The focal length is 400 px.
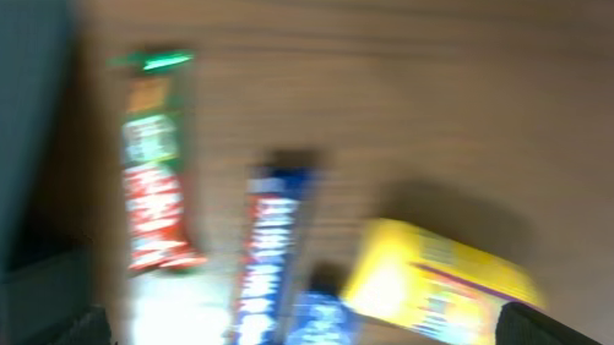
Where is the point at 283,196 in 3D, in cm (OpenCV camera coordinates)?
(-1.4, 1.5, 24.4)

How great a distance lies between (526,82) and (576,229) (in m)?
0.100

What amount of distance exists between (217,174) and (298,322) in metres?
0.108

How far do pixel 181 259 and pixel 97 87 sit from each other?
12.7 cm

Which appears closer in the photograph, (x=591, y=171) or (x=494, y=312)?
(x=494, y=312)

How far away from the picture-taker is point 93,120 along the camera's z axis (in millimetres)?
262

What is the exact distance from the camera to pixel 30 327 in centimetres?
20.9

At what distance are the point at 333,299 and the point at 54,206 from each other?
198 mm

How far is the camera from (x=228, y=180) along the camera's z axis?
0.858ft

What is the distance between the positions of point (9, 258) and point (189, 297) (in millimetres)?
107

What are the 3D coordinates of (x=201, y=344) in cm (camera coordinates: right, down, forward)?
(-7.3, 12.0, 26.9)

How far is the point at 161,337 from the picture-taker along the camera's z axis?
0.883ft

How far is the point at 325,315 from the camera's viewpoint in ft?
0.792

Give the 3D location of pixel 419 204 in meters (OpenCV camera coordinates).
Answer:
(0.073, 0.021, 0.259)

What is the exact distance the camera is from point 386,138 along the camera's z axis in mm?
257

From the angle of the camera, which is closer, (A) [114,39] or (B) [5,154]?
(B) [5,154]

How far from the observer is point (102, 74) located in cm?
26.0

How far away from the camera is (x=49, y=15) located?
0.814 feet

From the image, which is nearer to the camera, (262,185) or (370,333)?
(262,185)

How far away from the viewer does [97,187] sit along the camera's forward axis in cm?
26.4

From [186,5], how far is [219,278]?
0.180 metres
